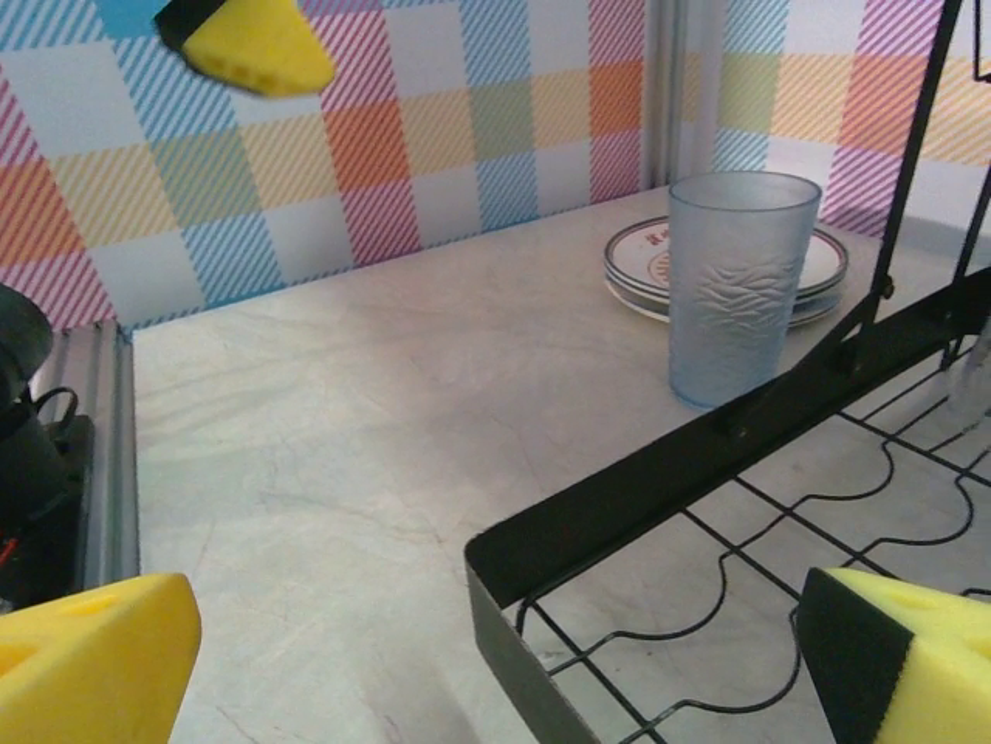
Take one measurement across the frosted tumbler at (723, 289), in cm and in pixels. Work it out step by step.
Real size ≈ 7.0 cm
Opposite edges: (671, 289), (796, 291)
Apparent size = √((796 − 671)² + (291 − 289)²) = 125 px
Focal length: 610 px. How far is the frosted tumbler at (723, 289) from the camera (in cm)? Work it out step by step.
Distance = focal length × real size / apparent size = 610 × 7.0 / 125 = 34.2 cm
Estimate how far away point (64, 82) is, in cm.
53.6
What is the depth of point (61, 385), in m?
0.522
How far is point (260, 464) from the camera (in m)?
0.404
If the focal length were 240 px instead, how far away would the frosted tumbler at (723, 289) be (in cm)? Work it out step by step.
Distance = focal length × real size / apparent size = 240 × 7.0 / 125 = 13.4 cm
